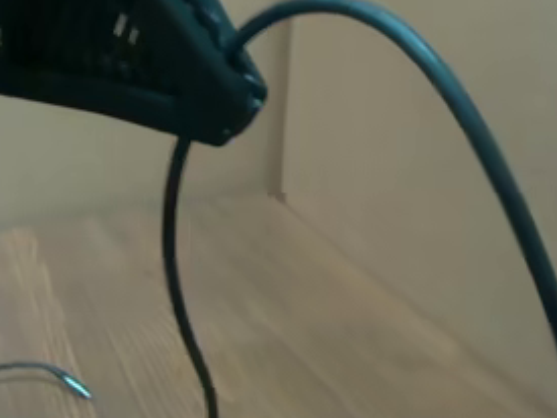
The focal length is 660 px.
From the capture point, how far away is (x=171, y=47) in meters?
0.146

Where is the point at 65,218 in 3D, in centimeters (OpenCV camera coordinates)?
(-32.3, 1.3, 99.6)

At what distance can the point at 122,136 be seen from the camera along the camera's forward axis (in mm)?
1013

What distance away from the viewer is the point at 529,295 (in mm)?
630

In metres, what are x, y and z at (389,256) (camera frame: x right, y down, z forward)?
(0.139, 0.059, 0.837)

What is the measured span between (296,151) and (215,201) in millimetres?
157

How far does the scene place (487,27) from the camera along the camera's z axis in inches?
24.94

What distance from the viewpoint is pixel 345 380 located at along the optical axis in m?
0.662

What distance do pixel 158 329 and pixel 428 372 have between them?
0.289 meters

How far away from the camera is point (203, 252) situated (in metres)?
0.910

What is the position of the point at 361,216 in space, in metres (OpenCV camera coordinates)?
(0.110, 0.009, 0.888)

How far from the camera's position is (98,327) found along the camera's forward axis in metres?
0.732

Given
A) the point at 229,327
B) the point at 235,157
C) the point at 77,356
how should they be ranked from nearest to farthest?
the point at 77,356
the point at 229,327
the point at 235,157

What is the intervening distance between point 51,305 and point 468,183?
0.489m

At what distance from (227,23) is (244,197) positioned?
3.111 feet

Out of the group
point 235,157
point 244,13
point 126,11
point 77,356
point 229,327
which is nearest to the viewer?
point 126,11

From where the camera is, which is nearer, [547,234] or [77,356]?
[547,234]

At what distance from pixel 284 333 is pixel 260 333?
27 mm

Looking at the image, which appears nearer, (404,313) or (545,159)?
(545,159)

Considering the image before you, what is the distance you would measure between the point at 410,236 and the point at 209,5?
66.9 cm

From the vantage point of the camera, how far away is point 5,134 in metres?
0.925

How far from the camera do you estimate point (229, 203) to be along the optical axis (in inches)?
42.09

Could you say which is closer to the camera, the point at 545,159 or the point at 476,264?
the point at 545,159
